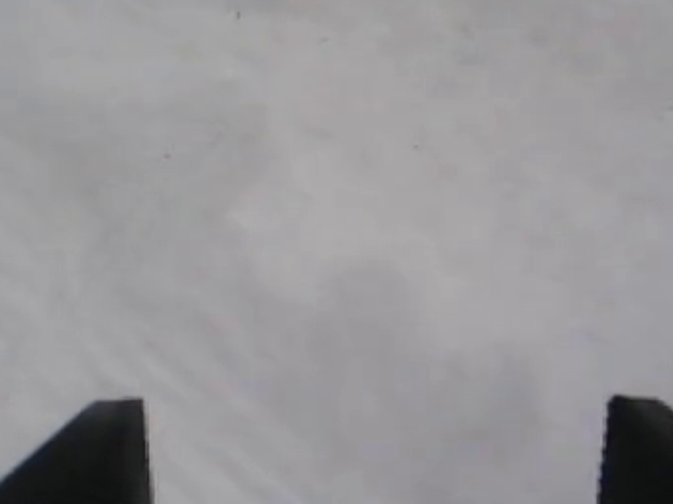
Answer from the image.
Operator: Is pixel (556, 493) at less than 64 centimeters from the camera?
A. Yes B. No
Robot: A. Yes
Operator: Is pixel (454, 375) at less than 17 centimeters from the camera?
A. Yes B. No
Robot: B. No
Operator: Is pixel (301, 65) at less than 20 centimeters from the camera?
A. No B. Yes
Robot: A. No
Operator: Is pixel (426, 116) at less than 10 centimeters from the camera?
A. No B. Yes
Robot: A. No
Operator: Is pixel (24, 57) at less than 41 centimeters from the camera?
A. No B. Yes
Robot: B. Yes
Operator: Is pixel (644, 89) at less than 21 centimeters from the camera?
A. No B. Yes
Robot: A. No
